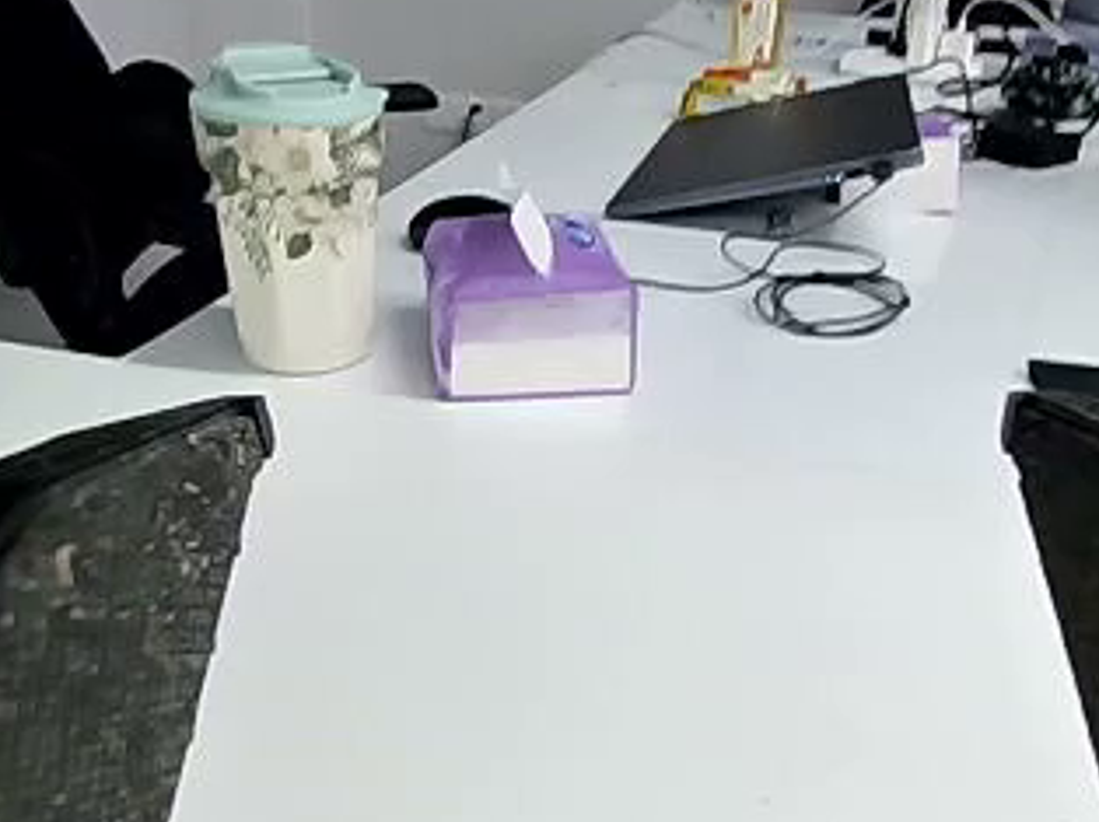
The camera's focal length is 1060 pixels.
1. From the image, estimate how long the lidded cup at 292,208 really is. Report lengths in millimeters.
159 mm.
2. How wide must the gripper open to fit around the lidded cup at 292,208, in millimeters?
72 mm.
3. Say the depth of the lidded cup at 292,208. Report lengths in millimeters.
494 mm.
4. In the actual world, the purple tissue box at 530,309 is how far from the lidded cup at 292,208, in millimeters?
121 mm.
